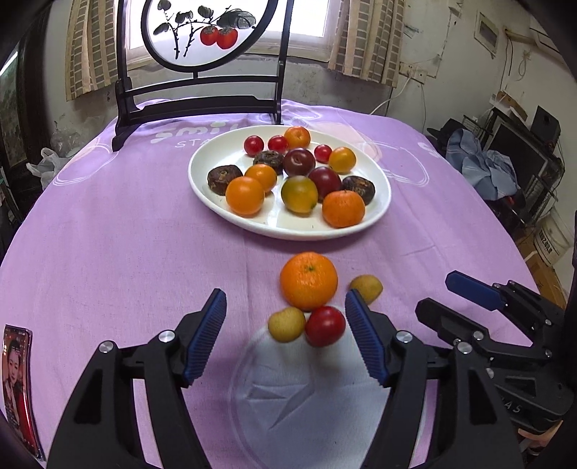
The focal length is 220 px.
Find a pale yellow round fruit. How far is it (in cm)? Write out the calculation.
Pixel: (287, 323)
Edges: (269, 333), (305, 317)
Size in pixels = sqrt((305 - 269)^2 + (333 - 317)^2) = 39 px
Actual size: about 2.8 cm
Distance = focal length * actual size / size in pixels = 220 * 2.8 / 39 = 15.8 cm
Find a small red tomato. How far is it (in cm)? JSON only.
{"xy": [324, 325], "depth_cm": 14.3}
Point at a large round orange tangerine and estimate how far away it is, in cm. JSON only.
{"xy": [308, 280], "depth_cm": 15.5}
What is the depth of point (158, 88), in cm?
32.3
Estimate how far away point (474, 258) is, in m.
0.233
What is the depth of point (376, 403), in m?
0.124
